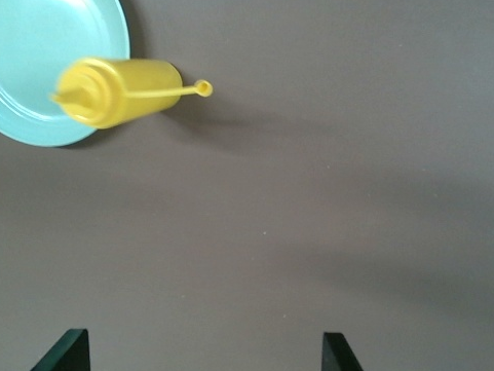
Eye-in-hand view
- Position of the yellow squeeze bottle w.r.t. the fingertips, camera axes x right, y down, z forward, in cm.
= (-7.4, -12.6, 9.2)
